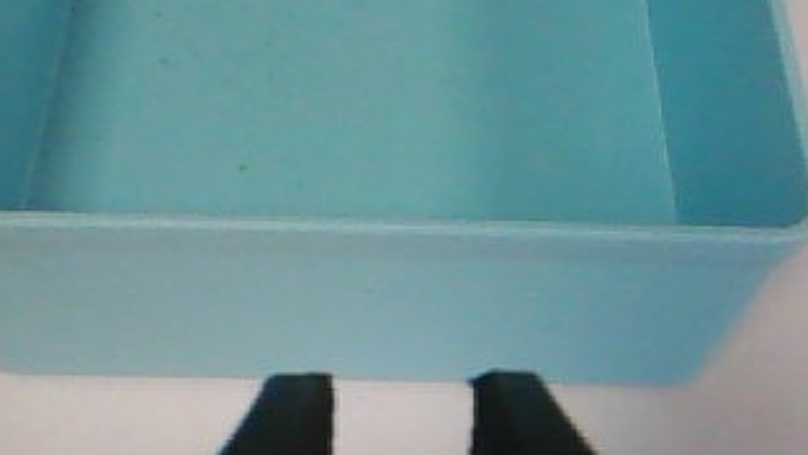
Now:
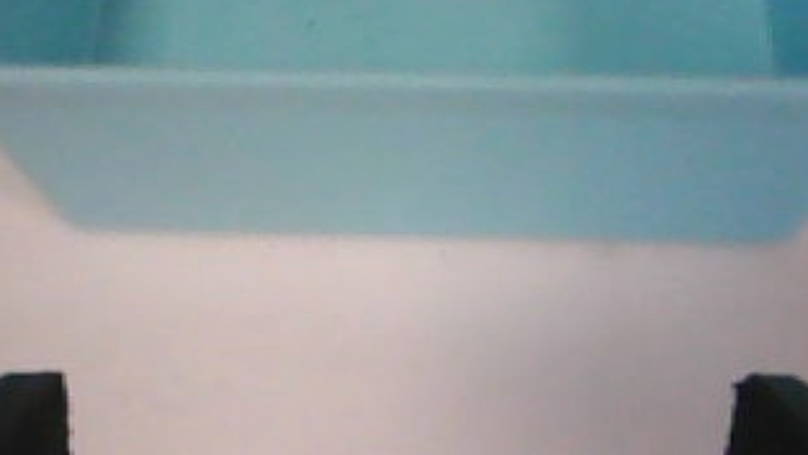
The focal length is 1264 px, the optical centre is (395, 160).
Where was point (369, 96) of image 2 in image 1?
[286, 249]
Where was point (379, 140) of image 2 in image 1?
[297, 288]
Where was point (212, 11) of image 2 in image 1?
[146, 155]
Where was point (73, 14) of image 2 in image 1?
[10, 158]
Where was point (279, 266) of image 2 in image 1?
[203, 405]
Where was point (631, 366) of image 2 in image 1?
out of view
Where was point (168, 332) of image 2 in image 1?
out of view
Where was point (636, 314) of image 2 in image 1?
out of view
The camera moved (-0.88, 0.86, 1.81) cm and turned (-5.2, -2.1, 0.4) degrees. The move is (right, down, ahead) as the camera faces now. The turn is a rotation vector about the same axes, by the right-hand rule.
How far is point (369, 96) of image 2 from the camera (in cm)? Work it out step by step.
Match in image 1: (286, 249)
Lens distortion: small
Corrected for the turn = (286, 249) rotated by (5.2, 2.1, -0.4) degrees = (333, 135)
Parallax in y = 135 - 96 = 39 px
Pixels from centre = 135 - 160 = -25 px
Depth = (focal length * move down - pixels from centre * move ahead) / parallax = (1264 * 0.86 - (-25) * 1.81) / 39 = (1087.04 - (-45.25)) / 39 = 1132.29 / 39 = 29.0 cm
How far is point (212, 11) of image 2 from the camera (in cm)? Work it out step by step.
Match in image 1: (146, 155)
Lens distortion: small
Corrected for the turn = (146, 155) rotated by (5.2, 2.1, -0.4) degrees = (192, 42)
Parallax in y = 42 - 11 = 31 px
Pixels from centre = 42 - 160 = -118 px
Depth = (focal length * move down - pixels from centre * move ahead) / parallax = (1264 * 0.86 - (-118) * 1.81) / 31 = (1087.04 - (-213.58)) / 31 = 1300.62 / 31 = 42.0 cm
